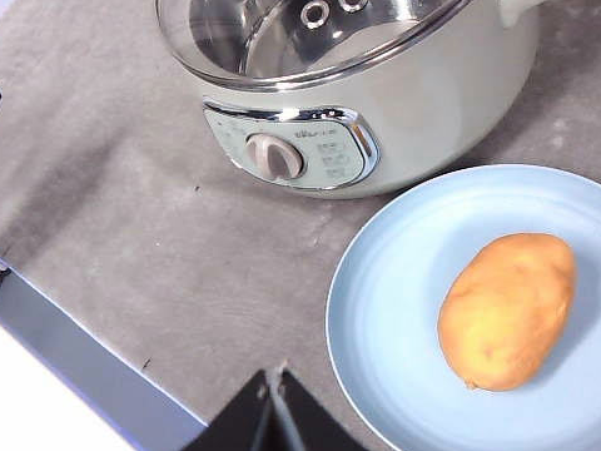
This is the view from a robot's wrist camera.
[INFO] length of the potato: 0.091m.
[INFO] deeper object, the lid vs the plate: The lid.
